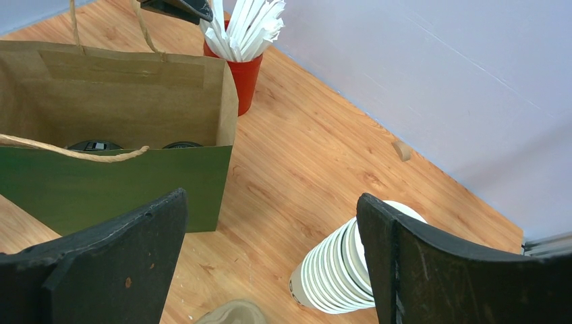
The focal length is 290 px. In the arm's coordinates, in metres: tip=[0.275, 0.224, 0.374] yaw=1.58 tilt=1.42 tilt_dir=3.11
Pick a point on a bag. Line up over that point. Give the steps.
Bag: at (146, 100)
Spot straight below the gripper: (219, 287)
Offset right in the image ≈ -0.123 m
Offset up in the image ≈ 0.178 m
Image right, in the arm's axes = (cos(yaw), sin(yaw)) = (cos(1.58), sin(1.58)) = (-0.009, 1.000)
Image up, in the arm's axes = (-sin(yaw), cos(yaw)) = (-1.000, -0.009)
Move = offset right × image right + offset up × image up = -0.123 × (-0.009, 1.000) + 0.178 × (-1.000, -0.009) = (-0.177, -0.125) m
Goal = tip + move = (0.275, 0.224) + (-0.177, -0.125) = (0.098, 0.099) m
Length of the move = √((-0.177)² + (-0.125)²) = 0.217 m
Lined up already (within 0.02 m)? 0.217 ≥ 0.02, so no
